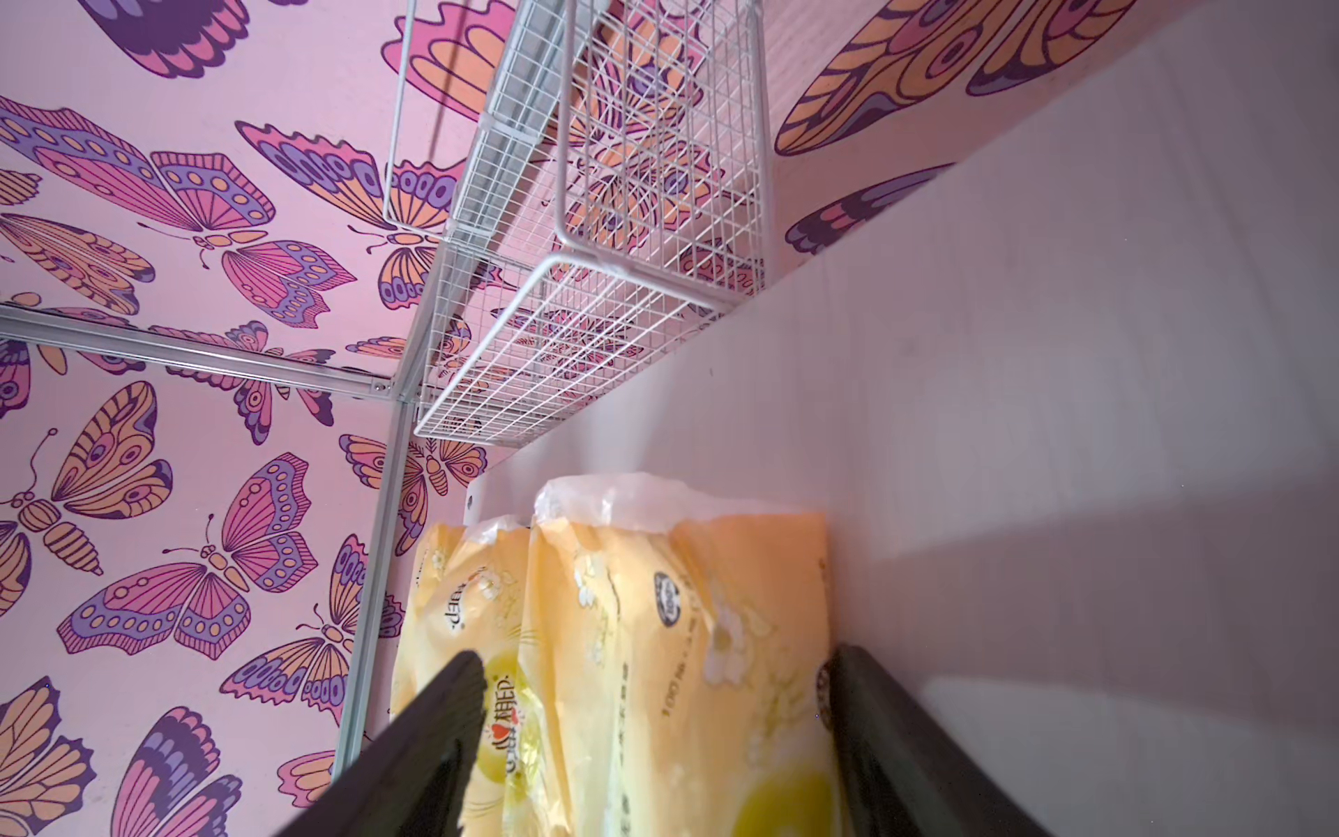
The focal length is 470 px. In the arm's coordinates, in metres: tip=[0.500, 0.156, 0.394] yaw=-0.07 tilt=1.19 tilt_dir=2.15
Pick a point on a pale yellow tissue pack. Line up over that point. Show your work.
Pale yellow tissue pack: at (467, 594)
Going straight down, the gripper lands at: (783, 668)
Offset right in the image ≈ -0.118 m
Offset up in the image ≈ 0.017 m
Image right, in the arm's axes = (cos(yaw), sin(yaw)) = (cos(-0.07), sin(-0.07)) = (0.998, -0.070)
Image up, in the arm's axes = (-sin(yaw), cos(yaw)) = (0.070, 0.998)
Move = offset right × image right + offset up × image up = -0.118 × (0.998, -0.070) + 0.017 × (0.070, 0.998) = (-0.117, 0.025) m
Target = tip + move = (0.500, 0.156) + (-0.117, 0.025) = (0.383, 0.181) m
Distance to move = √((-0.117)² + 0.025²) = 0.120 m
Already lined up (within 0.02 m)? 0.120 ≥ 0.02, so no
